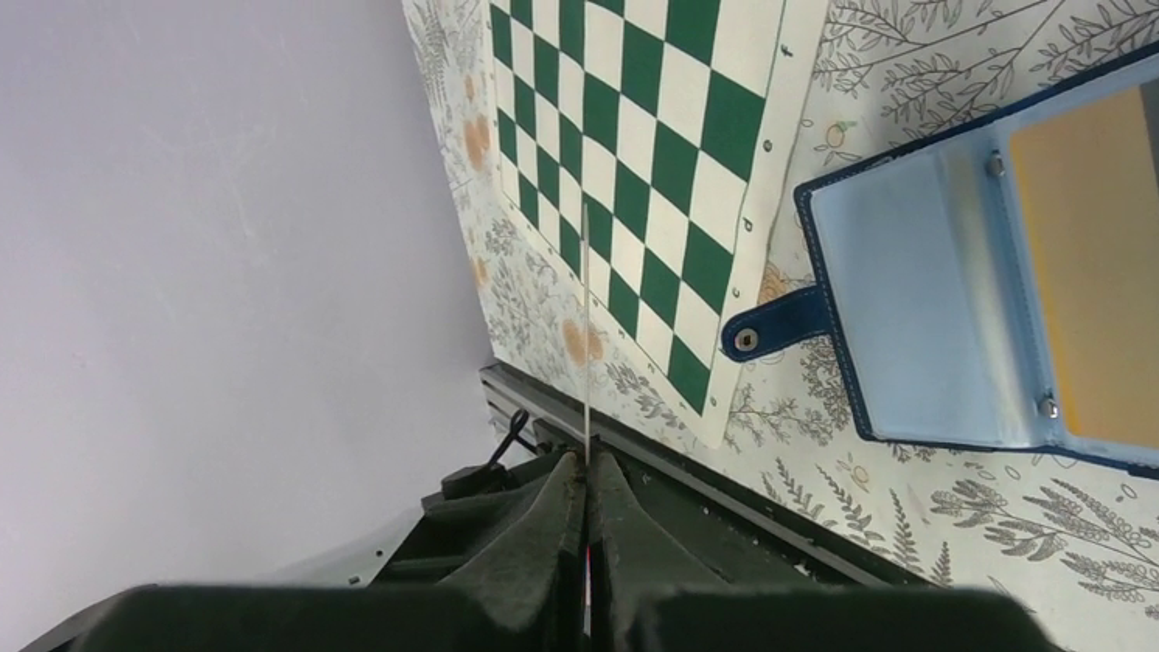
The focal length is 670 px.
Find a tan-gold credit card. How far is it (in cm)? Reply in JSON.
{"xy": [1128, 166], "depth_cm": 15.2}
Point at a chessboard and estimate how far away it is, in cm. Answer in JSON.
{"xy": [648, 86], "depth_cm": 33.3}
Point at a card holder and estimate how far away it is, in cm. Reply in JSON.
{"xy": [968, 247], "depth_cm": 19.7}
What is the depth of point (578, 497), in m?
0.113
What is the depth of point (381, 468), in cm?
85.1
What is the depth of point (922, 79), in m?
0.206
